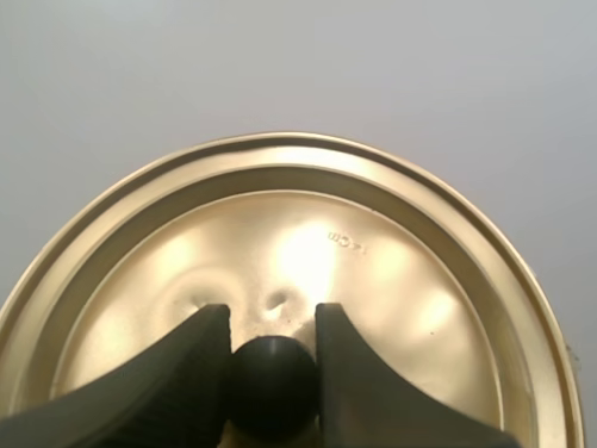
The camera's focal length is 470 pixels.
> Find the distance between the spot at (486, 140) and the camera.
around 36 cm
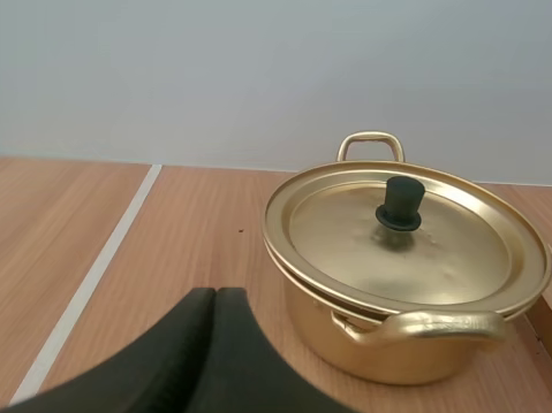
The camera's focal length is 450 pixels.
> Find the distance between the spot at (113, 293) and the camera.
around 32 cm
